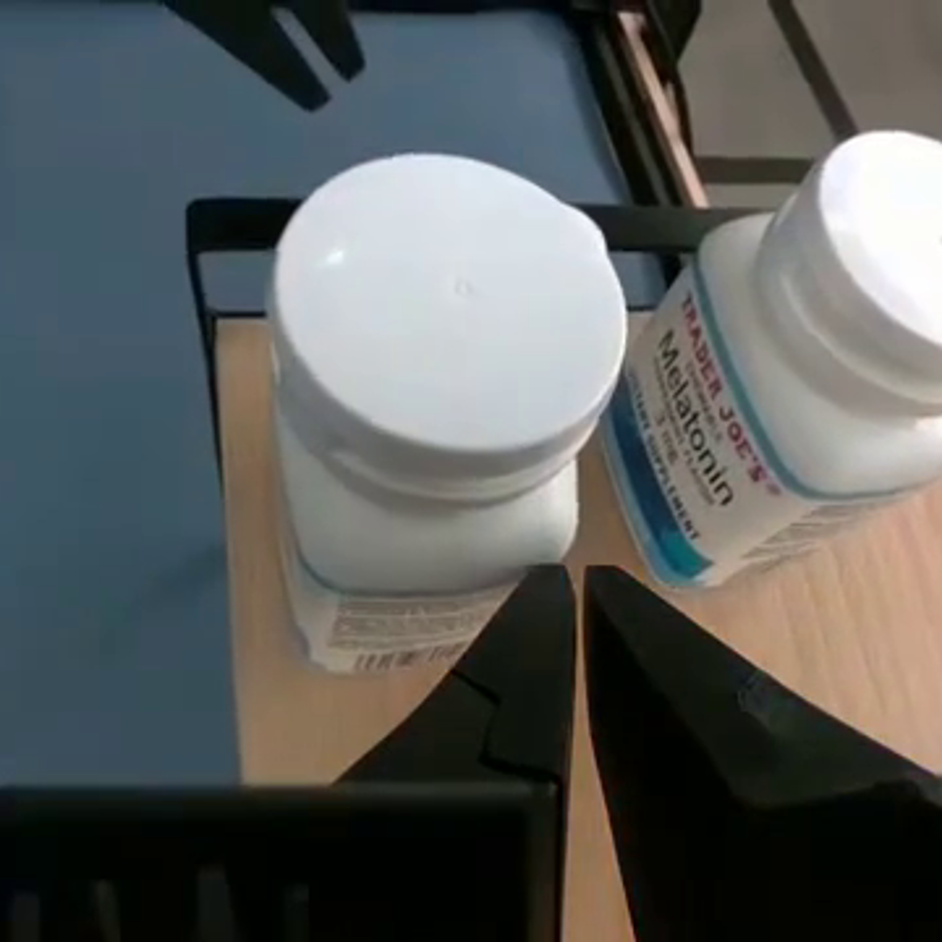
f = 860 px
Prompt: Find the true width of the white cap located at 446,296. Use mm. No need to be exact.
Response: 37

Prompt: The bottle located at 864,302 is how far from the camera in mm? No need to be exact.
Response: 109

